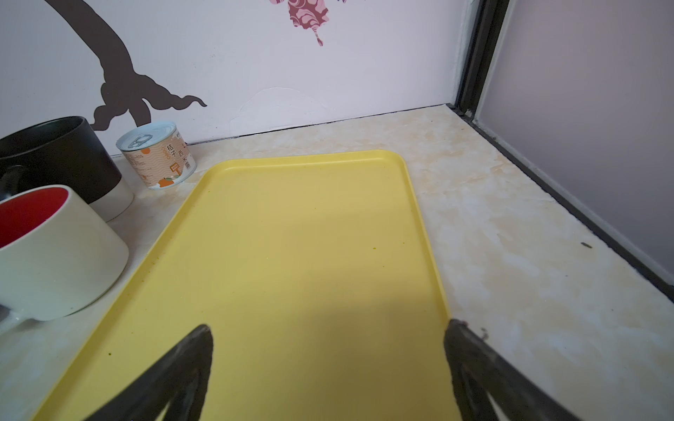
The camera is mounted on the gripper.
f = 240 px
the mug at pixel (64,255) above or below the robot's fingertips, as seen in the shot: Above.
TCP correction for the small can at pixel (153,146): 22.0cm to the left; 0.8cm up.
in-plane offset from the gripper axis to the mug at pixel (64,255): 21.4cm to the left; 3.8cm down.
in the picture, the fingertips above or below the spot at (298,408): Above.
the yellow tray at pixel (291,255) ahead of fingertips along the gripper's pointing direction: 11.9cm.
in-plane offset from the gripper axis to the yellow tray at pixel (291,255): 3.2cm to the left; 5.9cm down.
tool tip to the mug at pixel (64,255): 23.7cm.
